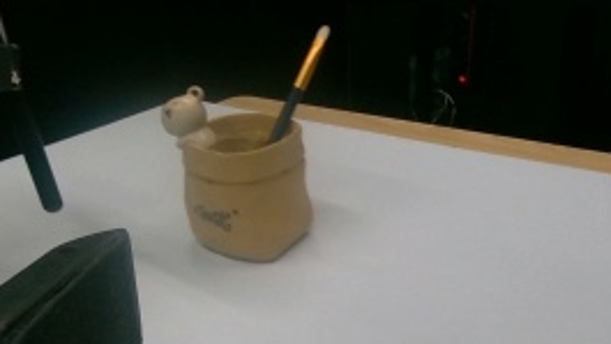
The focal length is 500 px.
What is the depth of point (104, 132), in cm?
57.4
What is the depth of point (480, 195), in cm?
38.2
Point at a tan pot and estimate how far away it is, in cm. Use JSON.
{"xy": [245, 197], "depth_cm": 29.9}
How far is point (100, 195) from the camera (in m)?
0.430
